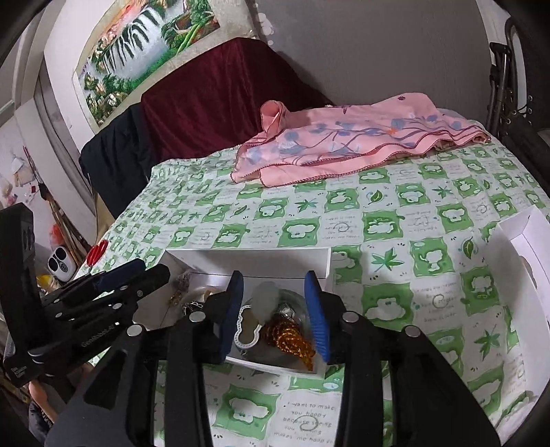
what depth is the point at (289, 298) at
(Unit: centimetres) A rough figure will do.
17
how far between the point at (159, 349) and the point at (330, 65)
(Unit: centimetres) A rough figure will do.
71
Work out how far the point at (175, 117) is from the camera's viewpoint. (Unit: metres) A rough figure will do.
0.53
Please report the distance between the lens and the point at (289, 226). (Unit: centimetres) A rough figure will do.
25
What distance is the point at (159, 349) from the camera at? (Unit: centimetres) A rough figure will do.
6
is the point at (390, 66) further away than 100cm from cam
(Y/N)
N
